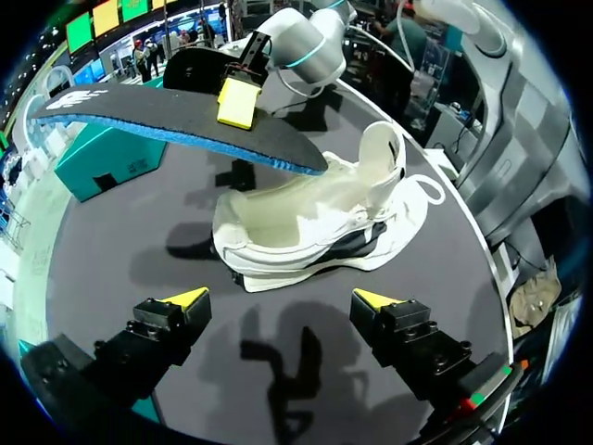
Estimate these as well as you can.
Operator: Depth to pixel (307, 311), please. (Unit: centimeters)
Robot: Looks like 21.4 cm.
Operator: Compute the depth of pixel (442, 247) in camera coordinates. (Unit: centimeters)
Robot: Around 25.8 cm.
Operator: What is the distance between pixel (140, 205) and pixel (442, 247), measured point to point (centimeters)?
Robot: Estimated: 54.9 cm.
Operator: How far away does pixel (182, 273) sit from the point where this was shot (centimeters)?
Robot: It's roughly 23.2 cm from the lens.
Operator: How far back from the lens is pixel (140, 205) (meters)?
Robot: Its depth is about 0.292 m.
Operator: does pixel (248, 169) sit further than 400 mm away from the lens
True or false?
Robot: false
